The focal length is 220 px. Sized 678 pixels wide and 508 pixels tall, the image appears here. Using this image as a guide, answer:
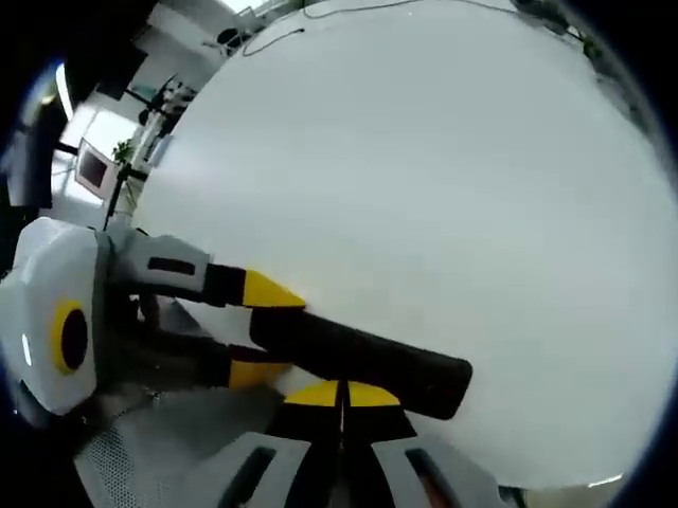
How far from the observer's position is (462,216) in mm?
120

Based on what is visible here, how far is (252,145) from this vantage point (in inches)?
8.67

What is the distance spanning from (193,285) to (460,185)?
0.17 m

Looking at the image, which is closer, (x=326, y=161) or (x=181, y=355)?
(x=181, y=355)

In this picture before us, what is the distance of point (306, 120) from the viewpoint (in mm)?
190

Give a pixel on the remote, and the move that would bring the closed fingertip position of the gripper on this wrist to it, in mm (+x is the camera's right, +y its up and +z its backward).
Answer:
(371, 365), offset (7, 2, 7)

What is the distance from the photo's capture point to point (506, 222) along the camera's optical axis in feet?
0.35

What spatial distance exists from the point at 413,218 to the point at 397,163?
45 millimetres

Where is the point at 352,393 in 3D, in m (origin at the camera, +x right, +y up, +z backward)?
(0.006, -0.055, -0.091)

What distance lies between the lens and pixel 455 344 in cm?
11.2

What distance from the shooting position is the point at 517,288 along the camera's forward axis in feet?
0.33

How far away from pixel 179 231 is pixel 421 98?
34.3 cm

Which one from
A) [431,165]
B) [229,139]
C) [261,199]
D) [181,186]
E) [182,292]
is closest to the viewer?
[182,292]

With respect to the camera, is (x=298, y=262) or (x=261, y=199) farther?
(x=261, y=199)

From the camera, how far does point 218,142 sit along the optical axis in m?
0.27

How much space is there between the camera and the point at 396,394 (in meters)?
0.11

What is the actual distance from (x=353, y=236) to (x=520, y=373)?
0.14m

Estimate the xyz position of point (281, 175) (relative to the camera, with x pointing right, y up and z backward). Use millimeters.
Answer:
(-54, 91, -188)
